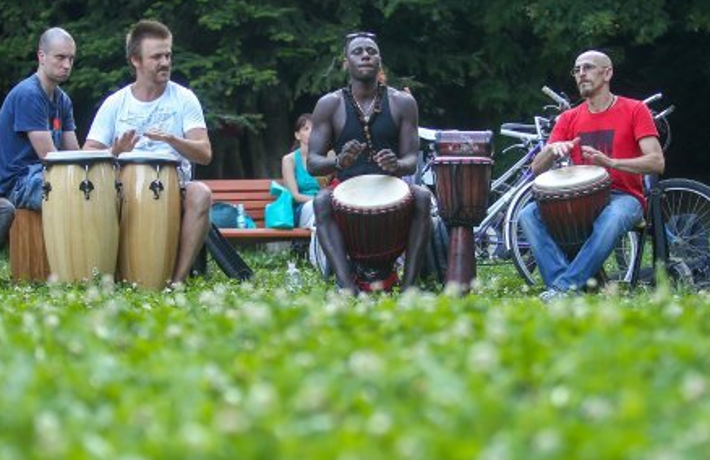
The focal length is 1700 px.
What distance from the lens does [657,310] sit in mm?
5335

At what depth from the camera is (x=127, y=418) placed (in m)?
3.62

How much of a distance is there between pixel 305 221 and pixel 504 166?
339 inches

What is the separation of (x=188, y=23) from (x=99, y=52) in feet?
5.13

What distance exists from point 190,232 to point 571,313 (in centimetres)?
637

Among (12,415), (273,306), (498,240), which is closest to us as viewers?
(12,415)

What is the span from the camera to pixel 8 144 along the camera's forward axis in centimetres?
1241

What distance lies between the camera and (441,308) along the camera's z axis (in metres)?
5.51

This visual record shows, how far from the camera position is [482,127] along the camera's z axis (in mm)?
25425

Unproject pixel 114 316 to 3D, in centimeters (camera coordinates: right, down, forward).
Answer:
(-83, 30, 585)

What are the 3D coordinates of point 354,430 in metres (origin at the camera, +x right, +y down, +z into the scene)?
(0.00, 0.39, 3.31)

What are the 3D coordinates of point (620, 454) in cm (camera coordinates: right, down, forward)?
(48, 41, 306)

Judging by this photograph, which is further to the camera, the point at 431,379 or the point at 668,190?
the point at 668,190

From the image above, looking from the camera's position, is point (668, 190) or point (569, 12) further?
point (569, 12)

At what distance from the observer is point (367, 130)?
35.5ft

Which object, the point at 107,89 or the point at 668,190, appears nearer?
the point at 668,190

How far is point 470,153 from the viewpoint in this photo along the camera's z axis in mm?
10865

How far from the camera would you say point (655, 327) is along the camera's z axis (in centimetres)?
488

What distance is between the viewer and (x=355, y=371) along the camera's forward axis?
4.06 meters

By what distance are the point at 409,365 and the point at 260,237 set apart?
479 inches

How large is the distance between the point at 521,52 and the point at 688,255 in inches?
512

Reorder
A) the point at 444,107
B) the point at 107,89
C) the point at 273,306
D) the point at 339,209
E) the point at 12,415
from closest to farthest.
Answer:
the point at 12,415
the point at 273,306
the point at 339,209
the point at 107,89
the point at 444,107

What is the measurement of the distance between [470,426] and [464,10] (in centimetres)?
2118
